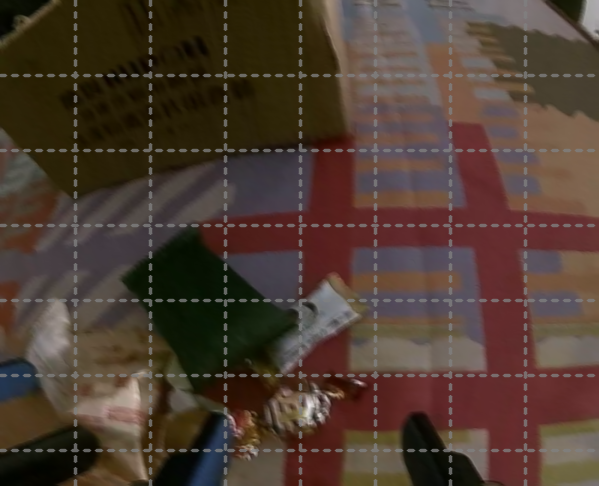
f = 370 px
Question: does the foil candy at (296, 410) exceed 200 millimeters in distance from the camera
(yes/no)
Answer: no

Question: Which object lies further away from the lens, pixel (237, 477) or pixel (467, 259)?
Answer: pixel (467, 259)

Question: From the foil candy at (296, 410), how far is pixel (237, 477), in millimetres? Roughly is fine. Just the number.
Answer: 45

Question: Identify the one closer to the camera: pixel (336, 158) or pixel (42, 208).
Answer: pixel (336, 158)

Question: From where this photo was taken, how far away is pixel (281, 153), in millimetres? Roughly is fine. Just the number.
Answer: 232

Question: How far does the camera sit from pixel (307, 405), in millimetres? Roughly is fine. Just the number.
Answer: 131

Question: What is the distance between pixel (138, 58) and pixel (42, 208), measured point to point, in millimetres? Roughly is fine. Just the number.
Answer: 207

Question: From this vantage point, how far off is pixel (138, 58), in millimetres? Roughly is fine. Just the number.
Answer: 165

